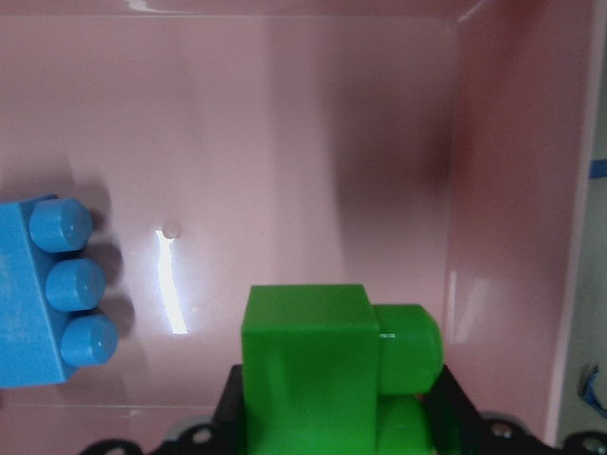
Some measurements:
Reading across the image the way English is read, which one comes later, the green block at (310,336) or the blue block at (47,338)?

the green block

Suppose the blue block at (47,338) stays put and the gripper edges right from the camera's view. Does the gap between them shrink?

no

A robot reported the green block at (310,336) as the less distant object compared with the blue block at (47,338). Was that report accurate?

yes

